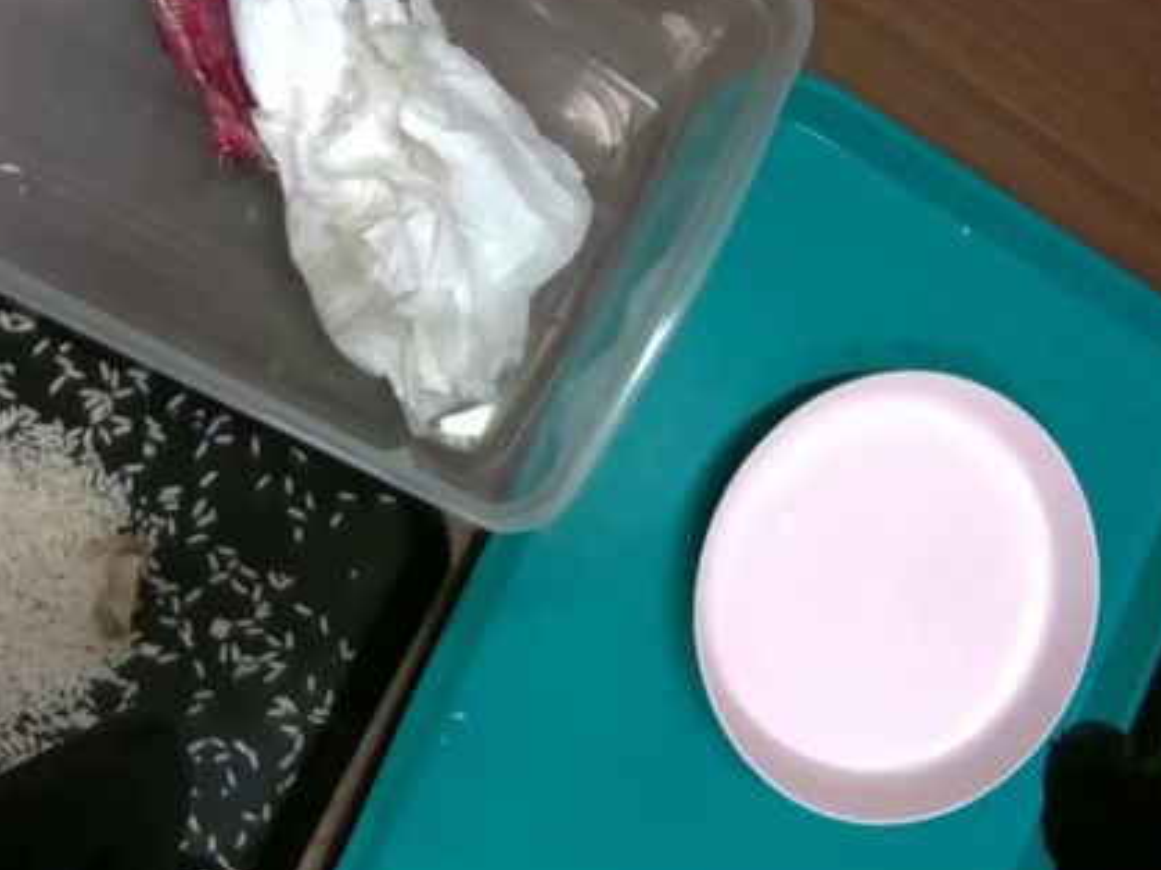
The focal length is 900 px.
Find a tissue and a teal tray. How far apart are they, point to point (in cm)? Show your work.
Tissue: at (436, 198), depth ≈ 30.1 cm
Teal tray: at (572, 813), depth ≈ 35.9 cm
Difference in the image plane ≈ 23.4 cm
Depth difference = 35.9 - 30.1 = 5.8 cm
Straight-line distance = √(difference in the image plane² + depth difference²) = √(23.4² + 5.8²) = 24.1 cm
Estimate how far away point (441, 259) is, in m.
0.299
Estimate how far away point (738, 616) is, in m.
0.365
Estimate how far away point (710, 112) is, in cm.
30.9
